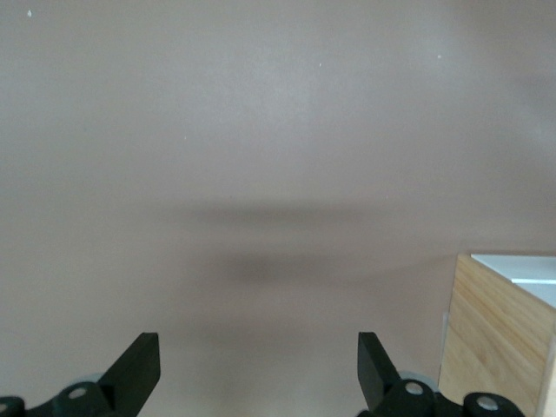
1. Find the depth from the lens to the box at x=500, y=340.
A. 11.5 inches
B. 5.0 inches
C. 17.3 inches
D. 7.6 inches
C
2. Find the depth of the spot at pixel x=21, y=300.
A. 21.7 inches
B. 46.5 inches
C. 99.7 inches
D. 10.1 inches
A
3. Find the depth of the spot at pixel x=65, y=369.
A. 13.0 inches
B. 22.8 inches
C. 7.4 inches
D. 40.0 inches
B
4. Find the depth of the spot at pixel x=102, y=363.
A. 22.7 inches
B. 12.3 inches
A
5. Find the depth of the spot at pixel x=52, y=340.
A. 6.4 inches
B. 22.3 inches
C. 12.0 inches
B
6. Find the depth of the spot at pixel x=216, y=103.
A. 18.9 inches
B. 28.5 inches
A
